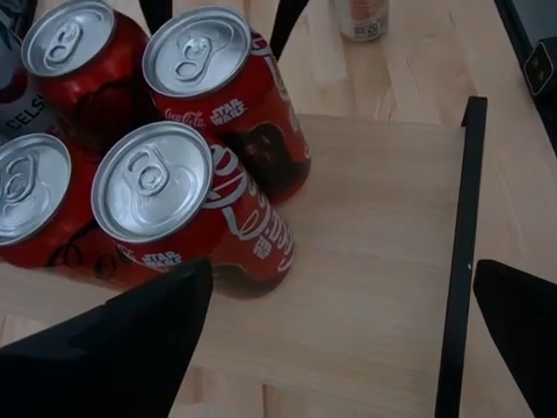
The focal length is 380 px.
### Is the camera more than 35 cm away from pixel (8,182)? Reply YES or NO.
NO.

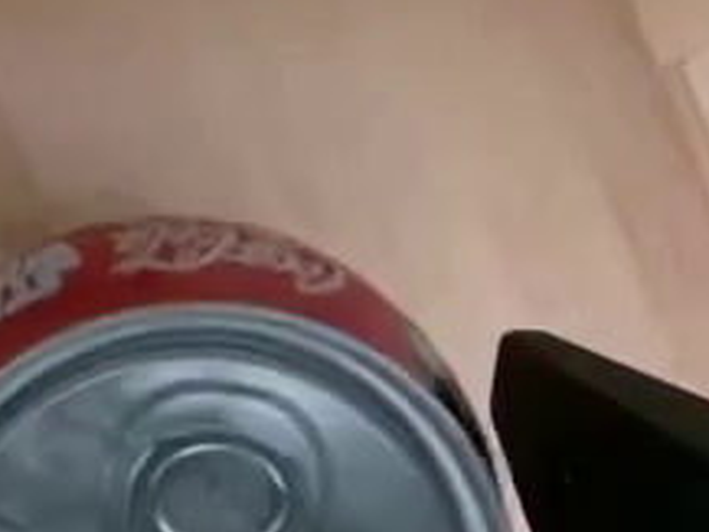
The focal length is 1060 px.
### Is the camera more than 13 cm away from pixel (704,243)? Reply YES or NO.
YES.

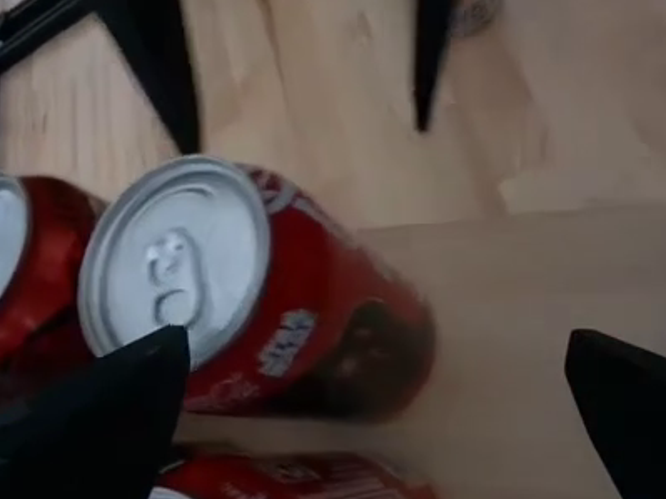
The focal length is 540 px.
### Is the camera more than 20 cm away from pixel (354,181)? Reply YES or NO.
YES.

